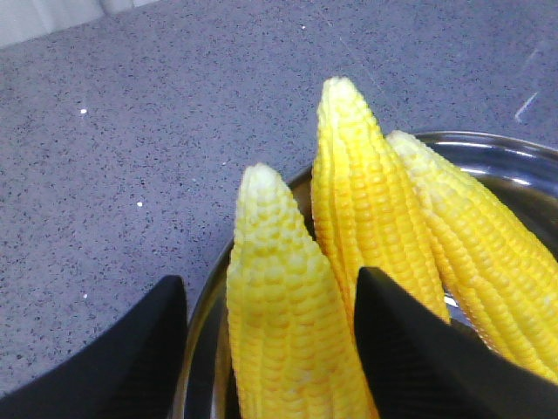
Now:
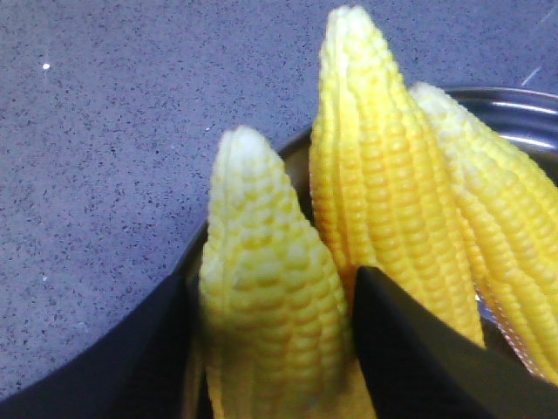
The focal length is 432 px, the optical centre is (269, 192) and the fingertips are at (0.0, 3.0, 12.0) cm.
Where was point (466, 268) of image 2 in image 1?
[435, 273]
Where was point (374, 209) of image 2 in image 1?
[361, 227]
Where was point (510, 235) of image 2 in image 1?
[470, 248]
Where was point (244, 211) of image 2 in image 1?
[257, 228]
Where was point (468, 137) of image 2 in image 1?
[433, 172]
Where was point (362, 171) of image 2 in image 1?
[351, 198]
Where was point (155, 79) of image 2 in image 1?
[178, 121]
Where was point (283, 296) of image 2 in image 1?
[285, 292]
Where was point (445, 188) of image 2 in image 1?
[415, 211]
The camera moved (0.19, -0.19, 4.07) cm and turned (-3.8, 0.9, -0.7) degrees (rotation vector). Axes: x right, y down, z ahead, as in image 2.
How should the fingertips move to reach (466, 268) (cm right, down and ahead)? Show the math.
Same point in image 1: (435, 273)
Lens distortion: small
Without the rotation = (435, 273) rotated by (3.8, -0.9, 0.7) degrees = (425, 245)
Disparity in x = 425 - 466 = -41 px
Pixels from centre = 425 - 269 = 156 px
Depth = (focal length × move right - pixels from centre × move ahead) / disparity = (432 × 0.19 - 156 × 4.07) / (-41) = (82.08 - 634.92) / (-41) = -552.84 / (-41) = 13.5 cm
Right of the camera = (x - centre x) × depth / focal length = (466 - 269) × 13.5 / 432 = 6.2 cm
Down from the camera = (y - centre y) × depth / focal length = (268 - 192) × 13.5 / 432 = 2.4 cm
From the fingertips = (right, down, depth) - fingertips = (6.2, 2.4, 13.5) - (0.0, 3.0, 12.0) = (6.2, -0.6, 1.5) cm
If I closed now, would that point be between the fingertips? no
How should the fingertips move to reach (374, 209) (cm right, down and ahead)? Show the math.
Same point in image 1: (361, 227)
Lens distortion: small
Without the rotation = (361, 227) rotated by (3.8, -0.9, 0.7) degrees = (353, 199)
Disparity in x = 353 - 374 = -21 px
Pixels from centre = 353 - 269 = 84 px
Depth = (focal length × move right - pixels from centre × move ahead) / disparity = (432 × 0.19 - 84 × 4.07) / (-21) = (82.08 - 341.88) / (-21) = -259.8 / (-21) = 12.4 cm
Right of the camera = (x - centre x) × depth / focal length = (374 - 269) × 12.4 / 432 = 3.0 cm
Down from the camera = (y - centre y) × depth / focal length = (209 - 192) × 12.4 / 432 = 0.5 cm
From the fingertips = (right, down, depth) - fingertips = (3.0, 0.5, 12.4) - (0.0, 3.0, 12.0) = (3.0, -2.5, 0.4) cm
If I closed now, would that point be between the fingertips? no
